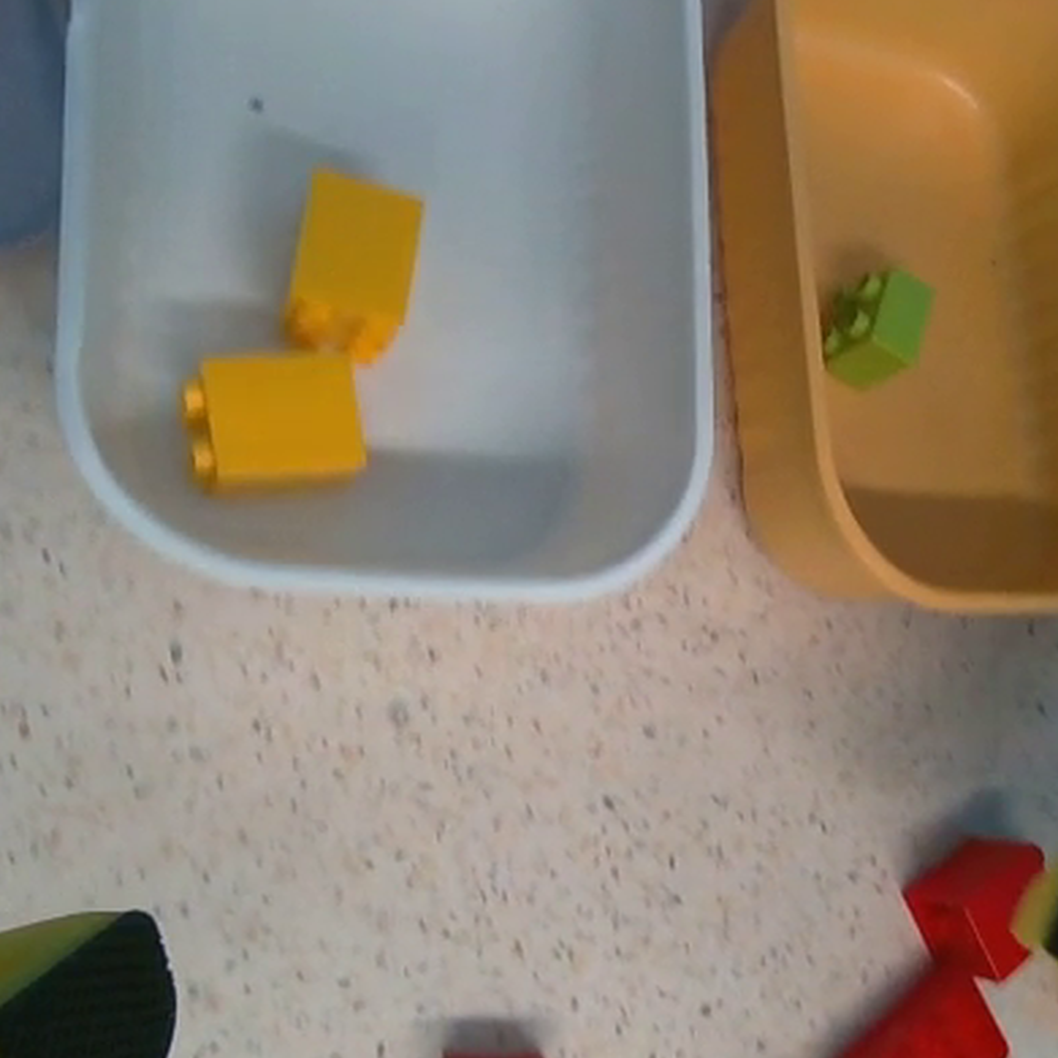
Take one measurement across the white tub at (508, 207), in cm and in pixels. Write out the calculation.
Real size ≈ 16.4 cm
Edges: (61, 268), (709, 268)
Apparent size = 709 − 61 = 648 px
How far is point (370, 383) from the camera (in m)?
0.318
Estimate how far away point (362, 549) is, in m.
0.306
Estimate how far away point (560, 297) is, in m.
0.347
